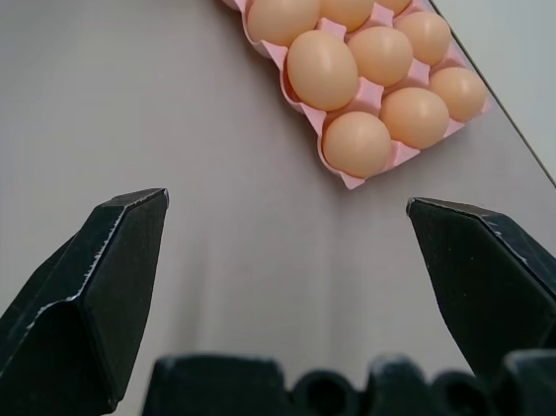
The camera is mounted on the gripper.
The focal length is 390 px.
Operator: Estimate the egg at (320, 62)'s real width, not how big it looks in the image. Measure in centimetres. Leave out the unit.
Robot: 3.8
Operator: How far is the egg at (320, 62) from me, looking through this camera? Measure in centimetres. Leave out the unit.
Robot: 22.1
